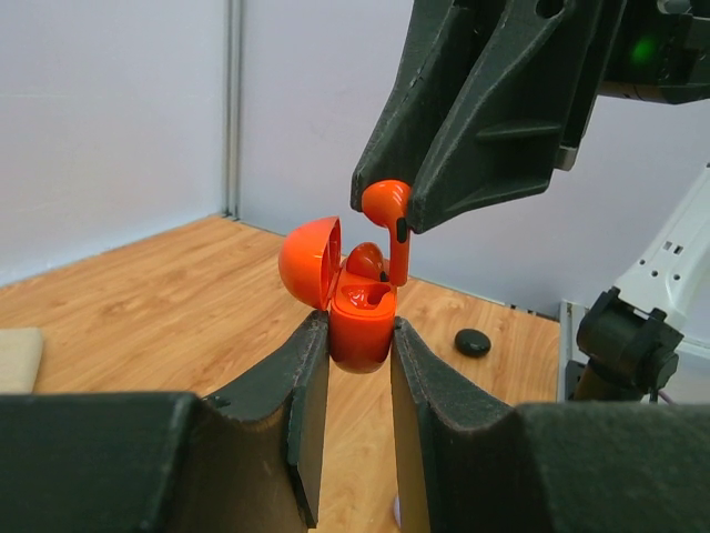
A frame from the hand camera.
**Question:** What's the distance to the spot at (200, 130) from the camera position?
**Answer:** I'd estimate 0.863 meters.

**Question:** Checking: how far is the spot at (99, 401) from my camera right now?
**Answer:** That's 0.034 meters.

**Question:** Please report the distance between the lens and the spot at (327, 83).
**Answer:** Maybe 0.822 meters.

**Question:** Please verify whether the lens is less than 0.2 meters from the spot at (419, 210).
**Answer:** yes

